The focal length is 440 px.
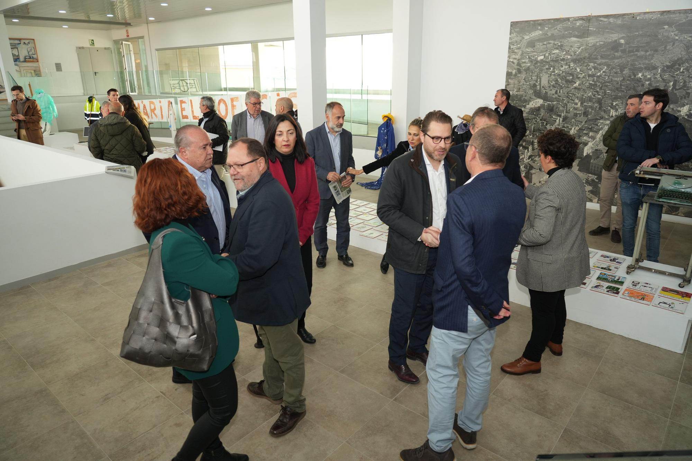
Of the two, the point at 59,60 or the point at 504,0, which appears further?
the point at 59,60

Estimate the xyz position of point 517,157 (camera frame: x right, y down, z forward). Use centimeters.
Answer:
(128, -55, 330)

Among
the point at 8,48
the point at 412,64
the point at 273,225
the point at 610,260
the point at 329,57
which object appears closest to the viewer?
the point at 273,225

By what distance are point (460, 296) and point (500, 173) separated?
1.96 feet

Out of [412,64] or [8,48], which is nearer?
[412,64]

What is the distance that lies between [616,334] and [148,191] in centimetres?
373

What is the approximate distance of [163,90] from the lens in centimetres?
1446

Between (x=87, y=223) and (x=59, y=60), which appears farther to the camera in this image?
(x=59, y=60)

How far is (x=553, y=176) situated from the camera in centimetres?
269

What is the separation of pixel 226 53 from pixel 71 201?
396 inches

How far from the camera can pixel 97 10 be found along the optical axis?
46.2ft

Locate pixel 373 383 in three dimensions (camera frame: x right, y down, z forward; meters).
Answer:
(0.19, 1.07, 3.07)

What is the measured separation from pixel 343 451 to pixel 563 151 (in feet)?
7.14

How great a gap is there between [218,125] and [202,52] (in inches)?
377

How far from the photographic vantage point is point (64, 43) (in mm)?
18906

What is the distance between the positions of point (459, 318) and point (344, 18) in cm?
935

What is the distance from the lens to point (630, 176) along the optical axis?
4.73 m

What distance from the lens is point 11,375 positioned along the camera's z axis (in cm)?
321

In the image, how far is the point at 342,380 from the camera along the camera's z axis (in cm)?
311

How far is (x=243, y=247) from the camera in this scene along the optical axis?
2.22 metres

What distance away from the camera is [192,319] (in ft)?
5.70

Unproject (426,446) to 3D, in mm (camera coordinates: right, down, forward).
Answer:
(426, 1149, 2344)

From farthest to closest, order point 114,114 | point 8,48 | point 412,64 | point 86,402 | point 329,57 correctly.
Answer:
point 8,48 > point 329,57 > point 412,64 > point 114,114 > point 86,402
